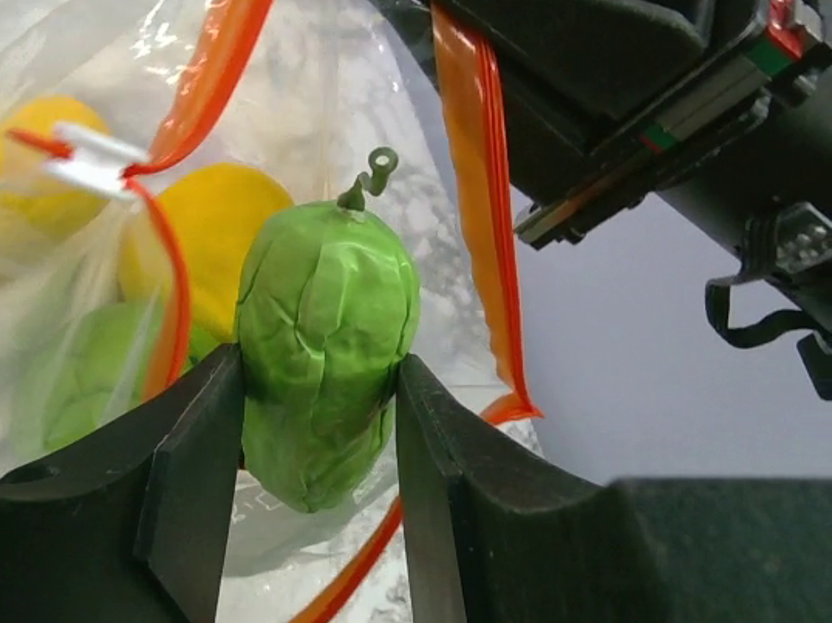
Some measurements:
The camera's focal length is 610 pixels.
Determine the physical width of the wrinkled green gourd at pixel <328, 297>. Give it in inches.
Approximately 1.6 inches.
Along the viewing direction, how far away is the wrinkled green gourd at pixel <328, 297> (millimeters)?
It's 124 millimeters away.
